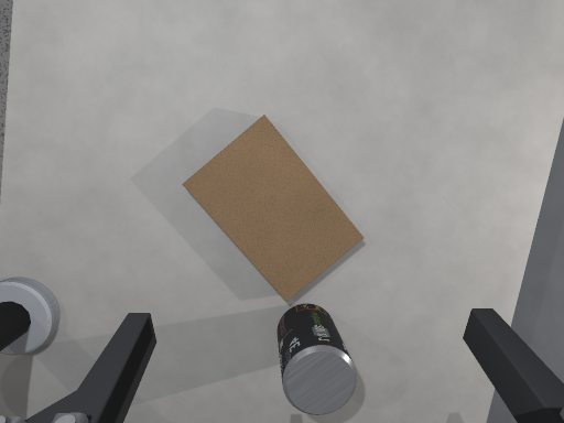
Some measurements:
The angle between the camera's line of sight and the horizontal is 82 degrees.
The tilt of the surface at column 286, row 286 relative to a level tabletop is 0 degrees.
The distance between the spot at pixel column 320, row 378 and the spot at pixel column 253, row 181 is 21.5 centimetres.
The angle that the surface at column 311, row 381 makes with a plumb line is 90 degrees.
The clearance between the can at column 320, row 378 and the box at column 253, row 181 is 1.8 centimetres.
